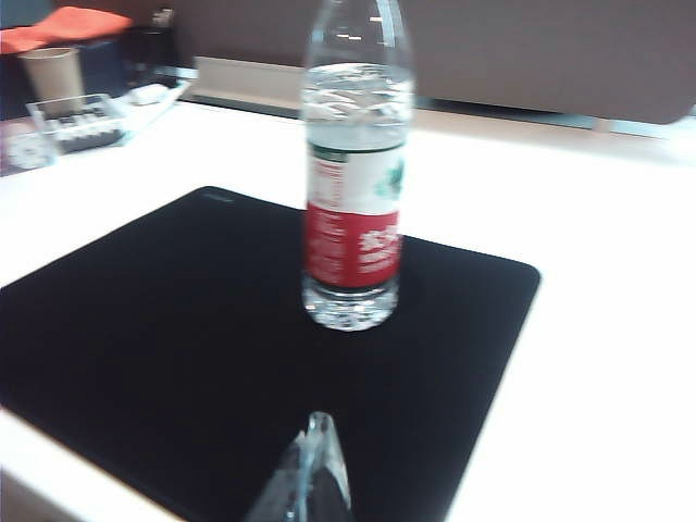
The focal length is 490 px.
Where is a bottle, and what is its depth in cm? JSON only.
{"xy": [359, 76], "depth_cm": 25.7}
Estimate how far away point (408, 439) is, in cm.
26.0
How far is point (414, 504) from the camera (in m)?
0.230
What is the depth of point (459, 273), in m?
0.391
